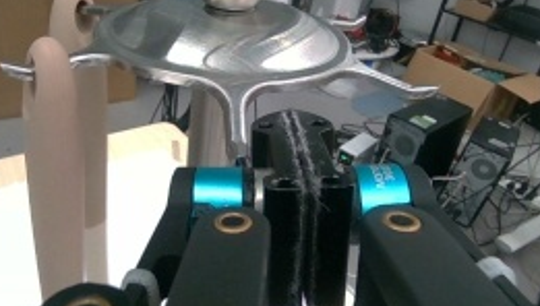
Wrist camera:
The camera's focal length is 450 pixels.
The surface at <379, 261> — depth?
The depth is 7 cm.

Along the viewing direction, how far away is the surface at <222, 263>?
Maybe 6 cm.

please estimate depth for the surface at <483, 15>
Roughly 273 cm.

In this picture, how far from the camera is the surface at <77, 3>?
It's roughly 16 cm from the lens.

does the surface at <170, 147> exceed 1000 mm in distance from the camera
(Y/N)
N

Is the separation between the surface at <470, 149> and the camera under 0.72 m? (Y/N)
N

